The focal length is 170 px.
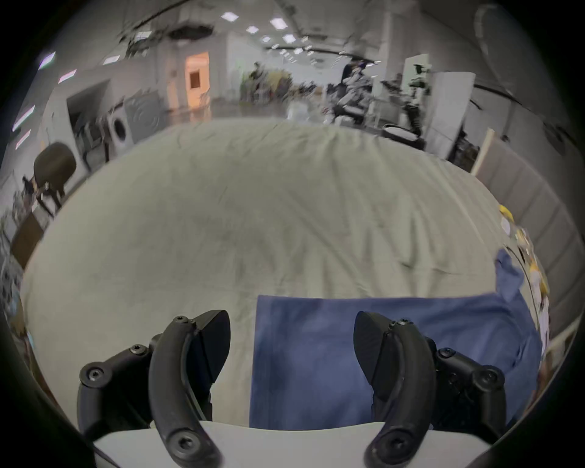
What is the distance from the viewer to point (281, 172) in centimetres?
31.7

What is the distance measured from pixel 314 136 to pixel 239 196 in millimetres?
396

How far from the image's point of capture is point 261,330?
13.5 cm

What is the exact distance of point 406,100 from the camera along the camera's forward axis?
164.9 cm

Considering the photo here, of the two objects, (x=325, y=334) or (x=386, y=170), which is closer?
(x=325, y=334)

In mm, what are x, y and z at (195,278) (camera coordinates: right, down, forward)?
(-103, 46, 161)

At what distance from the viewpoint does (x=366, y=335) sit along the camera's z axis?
80 mm

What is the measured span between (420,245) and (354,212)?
119mm

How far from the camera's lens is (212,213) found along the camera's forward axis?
0.229m

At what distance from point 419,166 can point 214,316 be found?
0.709 metres

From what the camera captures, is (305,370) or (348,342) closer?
(305,370)

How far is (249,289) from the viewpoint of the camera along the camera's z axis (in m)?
0.161

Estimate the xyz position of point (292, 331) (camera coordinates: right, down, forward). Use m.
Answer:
(0.000, 0.083, 0.135)

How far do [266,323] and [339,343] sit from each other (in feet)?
0.217

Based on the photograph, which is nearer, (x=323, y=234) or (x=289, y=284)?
(x=289, y=284)

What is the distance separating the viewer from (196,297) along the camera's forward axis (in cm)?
14.8

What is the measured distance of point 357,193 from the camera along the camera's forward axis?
292 mm

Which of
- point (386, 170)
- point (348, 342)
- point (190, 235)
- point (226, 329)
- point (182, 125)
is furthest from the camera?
point (182, 125)

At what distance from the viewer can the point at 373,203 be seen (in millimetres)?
278

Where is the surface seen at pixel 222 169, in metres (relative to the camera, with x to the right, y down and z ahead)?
(-0.141, -0.133, 0.317)

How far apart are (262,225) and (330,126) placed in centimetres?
65.7

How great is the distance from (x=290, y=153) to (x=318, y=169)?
96 mm

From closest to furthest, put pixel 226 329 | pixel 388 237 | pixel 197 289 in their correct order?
pixel 226 329
pixel 197 289
pixel 388 237
